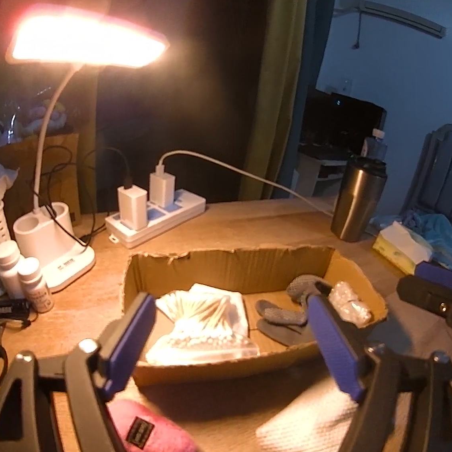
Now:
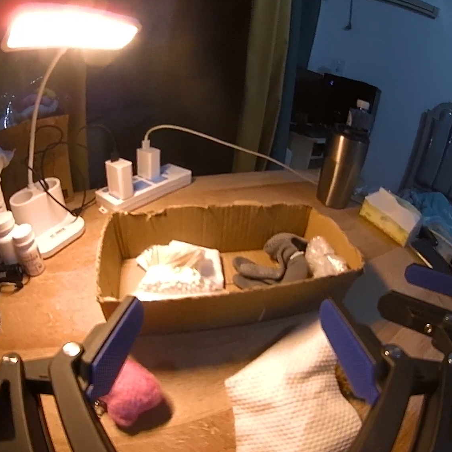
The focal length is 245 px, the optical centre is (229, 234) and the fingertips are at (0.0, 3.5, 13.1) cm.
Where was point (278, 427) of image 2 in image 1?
out of view
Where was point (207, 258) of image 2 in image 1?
[232, 304]
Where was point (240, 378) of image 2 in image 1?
[272, 429]
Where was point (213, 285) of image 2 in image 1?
[244, 339]
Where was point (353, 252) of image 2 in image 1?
[377, 299]
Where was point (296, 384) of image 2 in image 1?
[325, 432]
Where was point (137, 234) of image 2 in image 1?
[158, 277]
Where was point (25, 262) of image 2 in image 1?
[32, 298]
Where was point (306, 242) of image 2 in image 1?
[330, 286]
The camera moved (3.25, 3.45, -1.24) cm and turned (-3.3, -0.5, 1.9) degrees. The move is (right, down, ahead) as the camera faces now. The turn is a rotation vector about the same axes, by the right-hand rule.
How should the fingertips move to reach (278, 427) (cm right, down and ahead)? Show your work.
In image 1: out of view, so can't triangulate
Estimated depth ≈ 13.9 cm
Right of the camera ≈ 3.7 cm
Down from the camera ≈ 14.4 cm
Offset = (right, down, depth) - fingertips = (3.7, 14.4, 13.9) - (0.0, 3.5, 13.1) = (3.7, 10.9, 0.8) cm
Would closing now pinch that exact spot? no
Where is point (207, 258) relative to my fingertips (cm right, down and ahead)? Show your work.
In image 1: (232, 304)
Lens distortion: small
Without the rotation = (232, 304) rotated by (3.3, 0.5, -1.9) degrees = (236, 289)
Shift in y = 289 - 258 = 31 px
Pixels from centre = 289 - 234 = 55 px
Depth = (focal length · move down - pixels from centre · move ahead) / shift = (245 · 3.45 - 55 · (-1.24)) / 31 = (845.25 - (-68.2)) / 31 = 913.45 / 31 = 29.5 cm
Right of the camera = (x - centre x) · depth / focal length = (207 - 229) · 29.5 / 245 = -2.6 cm
Down from the camera = (y - centre y) · depth / focal length = (258 - 234) · 29.5 / 245 = 2.9 cm
Offset = (right, down, depth) - fingertips = (-2.6, 2.9, 29.5) - (0.0, 3.5, 13.1) = (-2.6, -0.6, 16.4) cm
Would closing now pinch that exact spot? no
